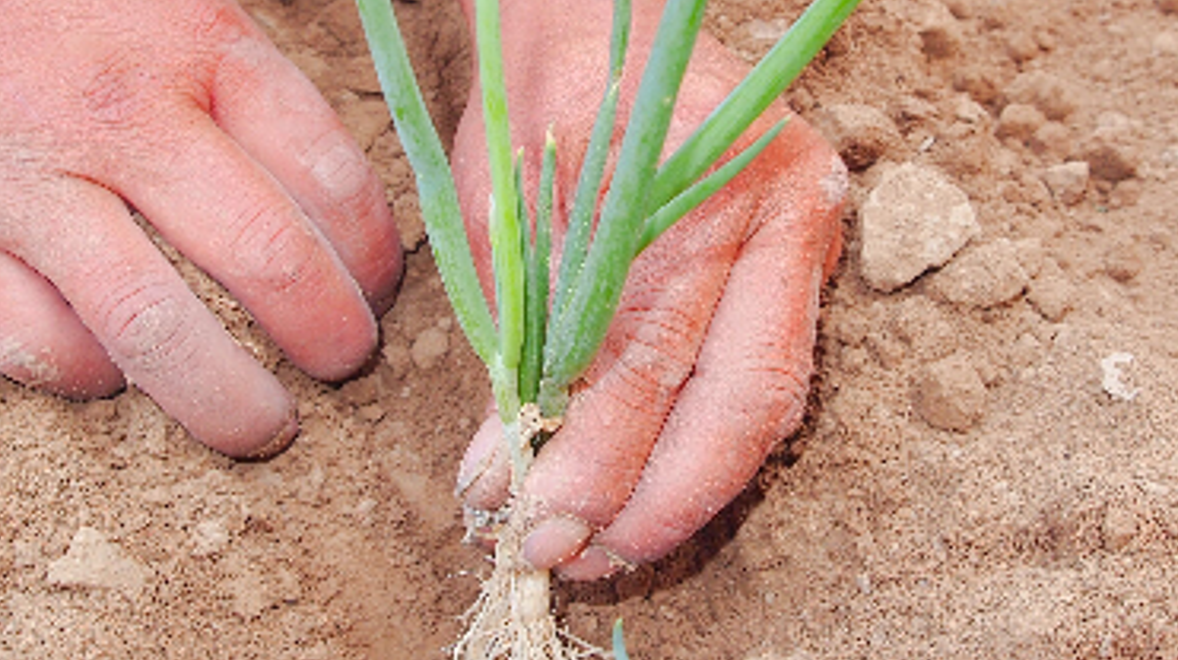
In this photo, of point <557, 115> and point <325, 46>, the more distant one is point <325, 46>.
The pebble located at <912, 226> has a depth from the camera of 40.0 cm.
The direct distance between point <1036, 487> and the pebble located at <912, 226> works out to 7.3 cm.
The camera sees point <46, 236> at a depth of 37.4 cm.
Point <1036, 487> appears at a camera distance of 35.7 cm.
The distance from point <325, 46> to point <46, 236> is 11.3 cm.
